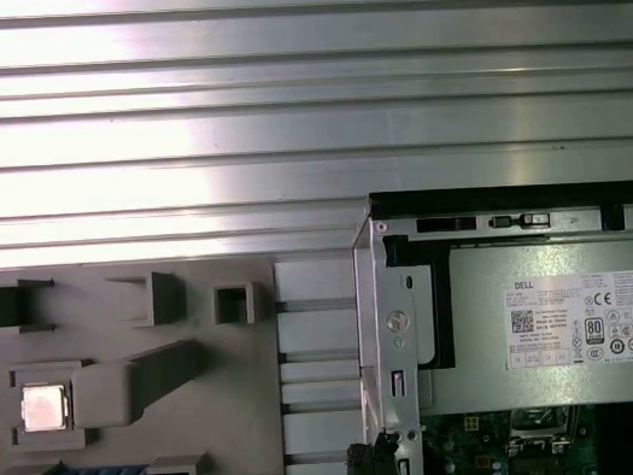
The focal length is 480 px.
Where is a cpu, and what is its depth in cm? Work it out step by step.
Location: (42, 406)
Edge pixels: (43, 384), (45, 430)
Apparent span = √((45 − 43)² + (430 − 384)²) = 46 px
Real span ≈ 3.4 cm
Distance = focal length × real span ÷ apparent span = 480 × 3.4 ÷ 46 = 35.5 cm
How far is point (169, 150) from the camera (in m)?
0.38
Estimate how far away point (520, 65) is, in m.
0.39
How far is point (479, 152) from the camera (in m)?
0.39
